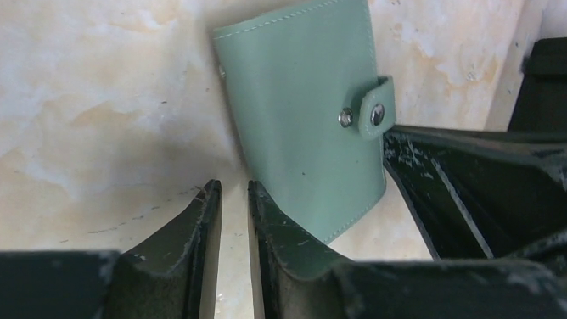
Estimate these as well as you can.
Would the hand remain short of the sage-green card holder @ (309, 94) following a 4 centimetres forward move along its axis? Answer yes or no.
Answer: no
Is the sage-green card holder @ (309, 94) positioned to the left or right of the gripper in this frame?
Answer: I'd say right.
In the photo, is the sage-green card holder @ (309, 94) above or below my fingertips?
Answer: The sage-green card holder @ (309, 94) appears above the fingertips in the photo.
